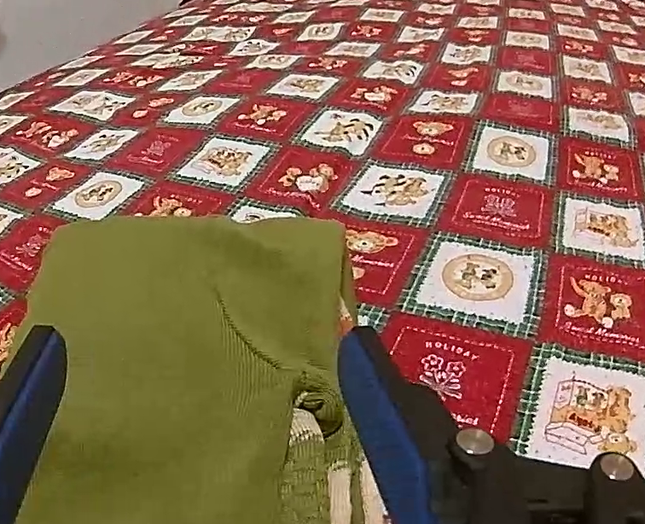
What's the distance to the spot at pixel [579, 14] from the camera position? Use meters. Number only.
0.885
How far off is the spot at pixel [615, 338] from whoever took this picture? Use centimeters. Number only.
30.3
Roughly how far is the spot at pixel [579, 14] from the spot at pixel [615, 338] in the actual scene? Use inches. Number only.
33.6
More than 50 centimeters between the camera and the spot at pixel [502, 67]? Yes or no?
yes
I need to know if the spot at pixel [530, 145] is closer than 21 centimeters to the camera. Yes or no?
no
